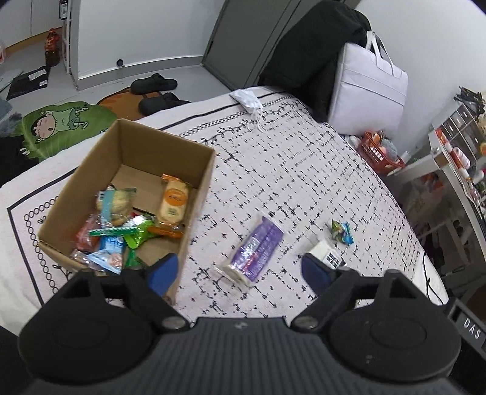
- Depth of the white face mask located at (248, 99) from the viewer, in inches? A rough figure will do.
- roughly 18 inches
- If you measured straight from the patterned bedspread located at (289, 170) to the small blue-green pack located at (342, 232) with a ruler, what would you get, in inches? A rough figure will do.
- roughly 6 inches
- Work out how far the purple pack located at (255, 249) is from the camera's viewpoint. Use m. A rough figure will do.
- roughly 0.30 meters
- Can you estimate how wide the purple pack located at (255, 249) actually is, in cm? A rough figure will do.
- roughly 5 centimeters
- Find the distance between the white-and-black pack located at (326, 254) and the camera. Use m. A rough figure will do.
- roughly 0.34 meters
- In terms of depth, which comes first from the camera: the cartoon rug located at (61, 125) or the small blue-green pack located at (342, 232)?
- the small blue-green pack
